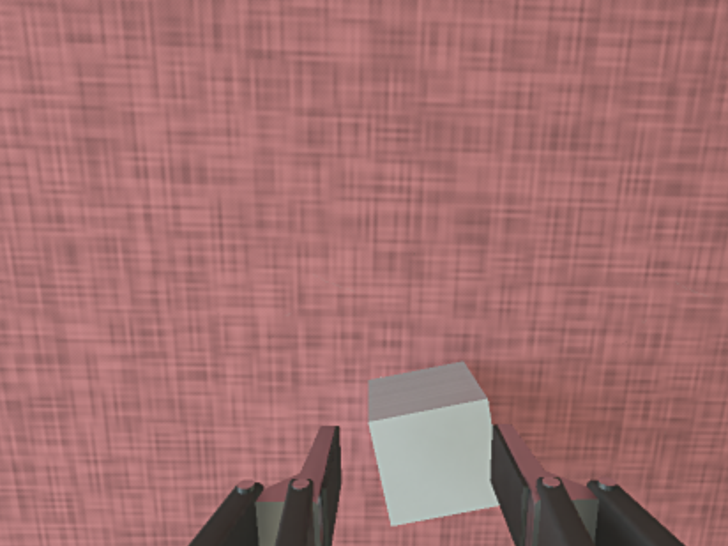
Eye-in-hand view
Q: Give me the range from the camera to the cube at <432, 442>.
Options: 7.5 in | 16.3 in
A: 7.5 in
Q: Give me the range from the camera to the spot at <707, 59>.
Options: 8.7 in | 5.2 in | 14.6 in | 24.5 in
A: 8.7 in
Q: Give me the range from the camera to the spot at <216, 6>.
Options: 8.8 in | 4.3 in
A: 8.8 in
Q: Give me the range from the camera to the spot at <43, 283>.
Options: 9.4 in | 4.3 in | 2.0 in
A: 9.4 in
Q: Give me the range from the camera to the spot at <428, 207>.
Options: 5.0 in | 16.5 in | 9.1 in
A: 9.1 in
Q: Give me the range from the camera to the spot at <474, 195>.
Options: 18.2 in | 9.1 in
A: 9.1 in
